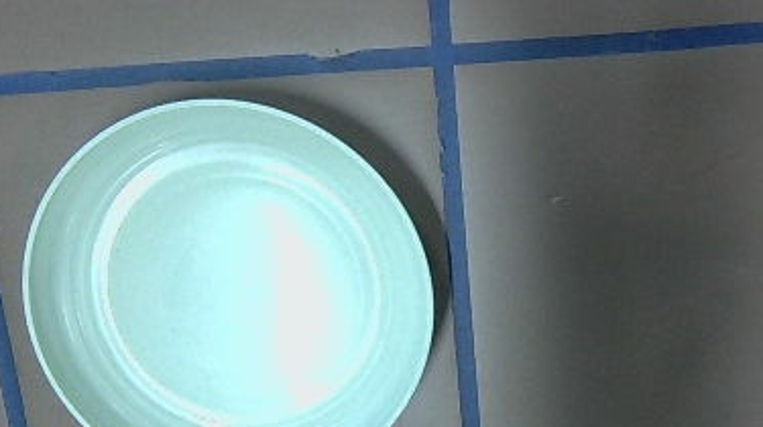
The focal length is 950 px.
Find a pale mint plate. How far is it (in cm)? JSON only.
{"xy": [228, 299], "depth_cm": 47.5}
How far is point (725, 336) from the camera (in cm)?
48.7
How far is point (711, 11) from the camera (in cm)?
44.6
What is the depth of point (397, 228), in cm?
45.7
